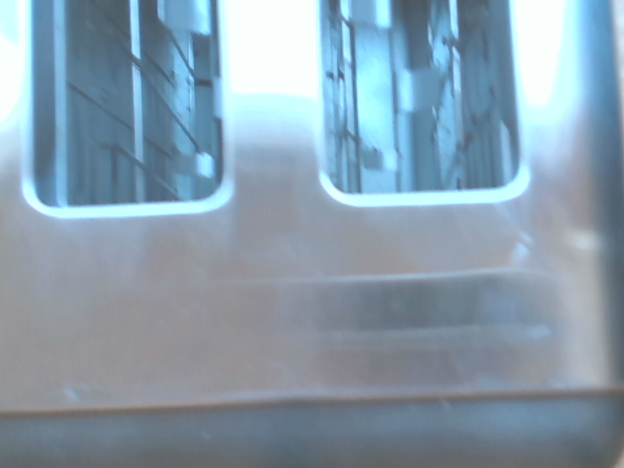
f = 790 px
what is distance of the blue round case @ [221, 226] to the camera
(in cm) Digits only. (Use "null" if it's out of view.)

null

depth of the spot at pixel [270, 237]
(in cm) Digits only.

14.9

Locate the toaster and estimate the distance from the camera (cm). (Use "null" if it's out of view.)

[310, 317], 14.8 cm

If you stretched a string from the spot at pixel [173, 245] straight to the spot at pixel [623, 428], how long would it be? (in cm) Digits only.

9.2

